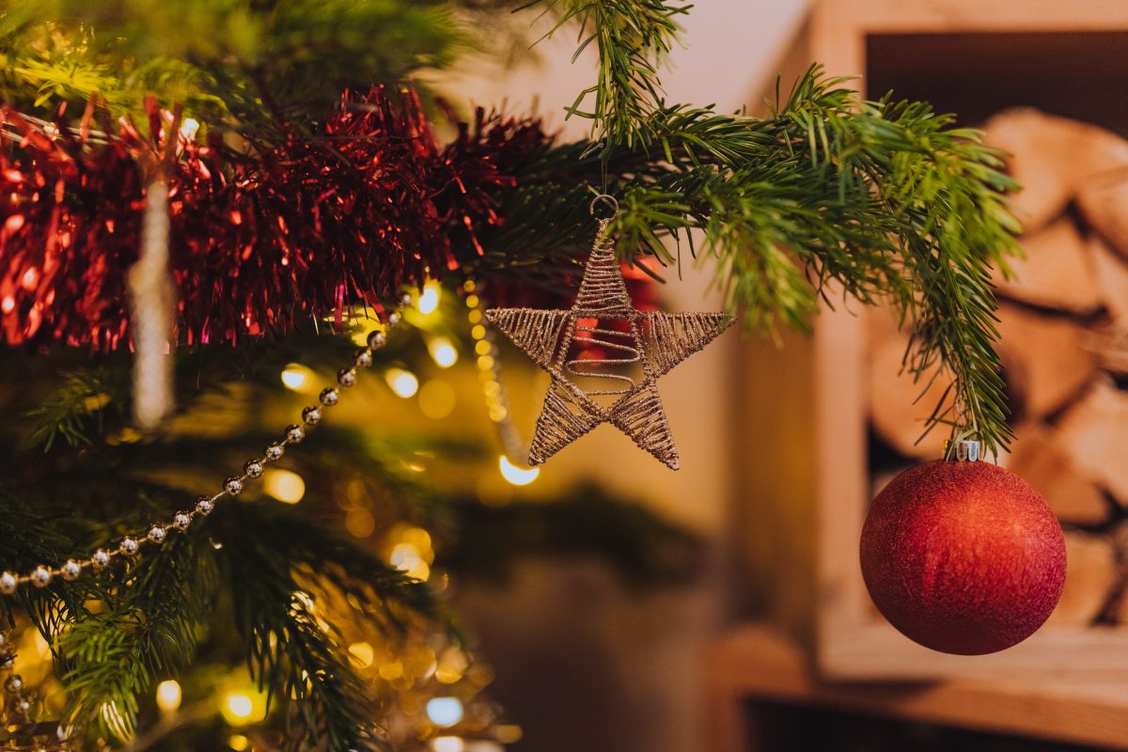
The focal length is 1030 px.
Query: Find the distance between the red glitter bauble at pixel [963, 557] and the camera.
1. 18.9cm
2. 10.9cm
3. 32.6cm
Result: 3. 32.6cm
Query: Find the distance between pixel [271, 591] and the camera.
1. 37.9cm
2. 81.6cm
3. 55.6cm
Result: 1. 37.9cm
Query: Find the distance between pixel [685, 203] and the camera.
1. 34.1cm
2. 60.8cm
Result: 1. 34.1cm
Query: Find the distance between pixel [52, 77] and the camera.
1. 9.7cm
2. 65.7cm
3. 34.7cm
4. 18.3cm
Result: 3. 34.7cm
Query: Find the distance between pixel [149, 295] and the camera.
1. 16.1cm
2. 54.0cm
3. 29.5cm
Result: 3. 29.5cm
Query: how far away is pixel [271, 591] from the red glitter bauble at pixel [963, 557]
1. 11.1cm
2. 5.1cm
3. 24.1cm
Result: 3. 24.1cm
